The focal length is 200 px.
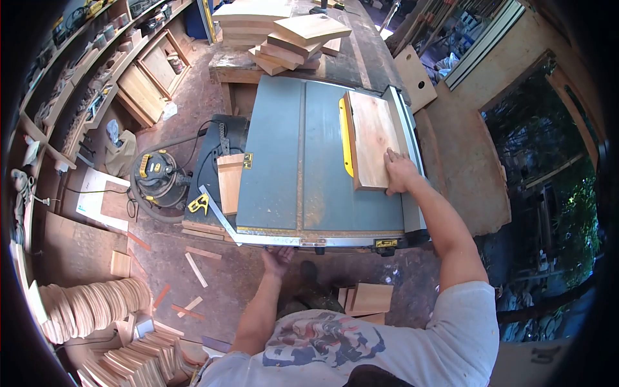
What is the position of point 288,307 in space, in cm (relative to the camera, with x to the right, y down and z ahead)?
(-7.2, 40.6, 59.7)

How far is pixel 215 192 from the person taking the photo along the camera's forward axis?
784 mm

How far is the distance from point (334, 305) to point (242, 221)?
42.7cm

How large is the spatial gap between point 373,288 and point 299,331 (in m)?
0.838

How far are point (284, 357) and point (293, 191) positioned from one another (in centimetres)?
40.9

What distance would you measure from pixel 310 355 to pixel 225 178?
2.319 feet

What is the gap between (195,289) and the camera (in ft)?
3.485

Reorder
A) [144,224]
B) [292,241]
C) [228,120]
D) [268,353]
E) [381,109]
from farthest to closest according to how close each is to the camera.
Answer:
[144,224] → [228,120] → [381,109] → [292,241] → [268,353]

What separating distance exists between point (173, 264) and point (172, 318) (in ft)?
1.405

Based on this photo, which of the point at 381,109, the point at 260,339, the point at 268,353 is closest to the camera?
the point at 268,353

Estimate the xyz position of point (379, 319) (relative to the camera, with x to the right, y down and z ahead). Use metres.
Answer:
(0.442, 0.817, 1.005)

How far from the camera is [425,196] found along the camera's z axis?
1.349 ft

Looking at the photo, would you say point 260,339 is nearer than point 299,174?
Yes

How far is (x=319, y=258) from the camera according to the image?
1308mm

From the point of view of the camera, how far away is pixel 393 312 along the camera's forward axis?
1.337m

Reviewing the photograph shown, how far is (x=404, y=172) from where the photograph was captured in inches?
19.45

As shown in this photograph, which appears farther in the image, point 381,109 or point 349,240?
point 381,109

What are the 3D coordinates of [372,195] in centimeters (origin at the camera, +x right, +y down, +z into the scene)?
(18.9, 1.7, 58.1)

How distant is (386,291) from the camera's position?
1031 mm

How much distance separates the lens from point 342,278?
1280 mm

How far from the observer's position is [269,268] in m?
0.550

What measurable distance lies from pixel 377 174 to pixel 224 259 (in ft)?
3.681

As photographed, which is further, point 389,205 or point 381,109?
point 381,109
